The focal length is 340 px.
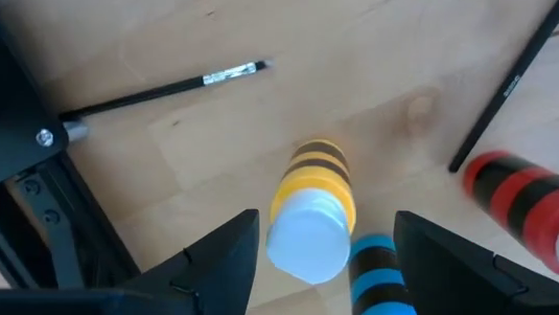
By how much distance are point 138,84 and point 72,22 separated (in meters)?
0.049

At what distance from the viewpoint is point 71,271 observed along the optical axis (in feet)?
0.651

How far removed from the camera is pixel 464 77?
178 mm

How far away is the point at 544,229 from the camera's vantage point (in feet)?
0.393

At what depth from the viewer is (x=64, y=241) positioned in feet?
0.661

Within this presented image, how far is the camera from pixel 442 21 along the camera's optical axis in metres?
0.173

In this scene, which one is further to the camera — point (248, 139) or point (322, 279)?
point (248, 139)

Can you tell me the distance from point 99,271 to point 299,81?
0.540 feet

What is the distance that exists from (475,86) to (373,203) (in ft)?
0.282

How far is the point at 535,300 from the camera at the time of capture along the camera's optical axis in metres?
0.052

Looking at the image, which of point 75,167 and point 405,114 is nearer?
point 405,114

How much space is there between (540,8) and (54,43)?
265 mm

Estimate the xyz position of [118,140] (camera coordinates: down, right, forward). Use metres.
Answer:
(-0.010, -0.099, 0.213)

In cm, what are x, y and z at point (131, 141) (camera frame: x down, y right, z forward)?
(-0.9, -9.1, 21.2)

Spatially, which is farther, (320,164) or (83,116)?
(83,116)

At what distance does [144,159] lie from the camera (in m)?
0.214

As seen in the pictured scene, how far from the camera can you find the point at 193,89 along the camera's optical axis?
0.652 feet
